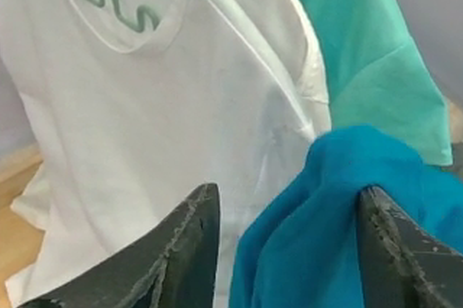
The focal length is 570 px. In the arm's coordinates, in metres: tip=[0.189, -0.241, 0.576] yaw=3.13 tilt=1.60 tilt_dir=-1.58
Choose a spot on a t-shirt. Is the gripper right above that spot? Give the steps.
T-shirt: pixel (381, 83)
Spot straight below the gripper: (280, 283)
Error right in the image: about 0.091 m
Error up in the image: about 0.268 m
Image right, in the arm's axes = (cos(yaw), sin(yaw)) = (cos(3.13), sin(3.13)) = (-1.000, 0.012)
Image up, in the arm's axes = (-sin(yaw), cos(yaw)) = (-0.012, -1.000)
Move = error right * image right + error up * image up = 0.091 * (-1.000, 0.012) + 0.268 * (-0.012, -1.000) = (-0.094, -0.267) m
Goal = tip + move = (0.189, -0.241) + (-0.094, -0.267) = (0.095, -0.508) m
Distance to move = sqrt((-0.094)^2 + (-0.267)^2) = 0.283 m
Lined up (within 0.02 m)? 0.283 >= 0.02, so no
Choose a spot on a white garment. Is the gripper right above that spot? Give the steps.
White garment: pixel (149, 114)
Spot straight below the gripper: (280, 283)
Error right in the image: about -0.113 m
Error up in the image: about 0.272 m
Image right, in the arm's axes = (cos(yaw), sin(yaw)) = (cos(3.13), sin(3.13)) = (-1.000, 0.012)
Image up, in the arm's axes = (-sin(yaw), cos(yaw)) = (-0.012, -1.000)
Move = error right * image right + error up * image up = -0.113 * (-1.000, 0.012) + 0.272 * (-0.012, -1.000) = (0.110, -0.273) m
Goal = tip + move = (0.189, -0.241) + (0.110, -0.273) = (0.299, -0.514) m
Distance to move = sqrt(0.110^2 + (-0.273)^2) = 0.294 m
Lined up (within 0.02 m)? 0.294 >= 0.02, so no
